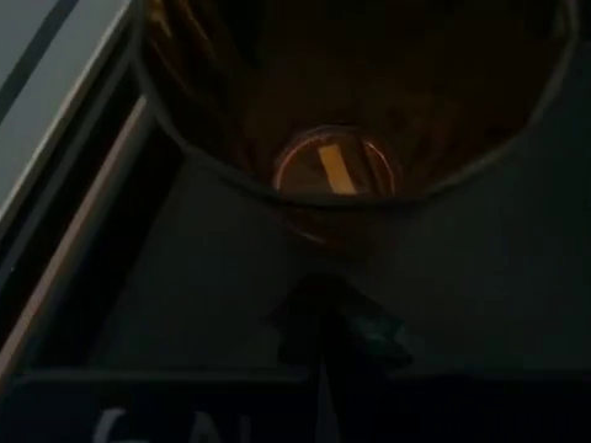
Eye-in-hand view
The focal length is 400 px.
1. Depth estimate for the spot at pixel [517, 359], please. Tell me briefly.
Approximately 155 mm.
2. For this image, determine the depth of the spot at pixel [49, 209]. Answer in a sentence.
It's 173 mm away.
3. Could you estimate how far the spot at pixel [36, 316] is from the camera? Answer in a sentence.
I'd say 163 mm.
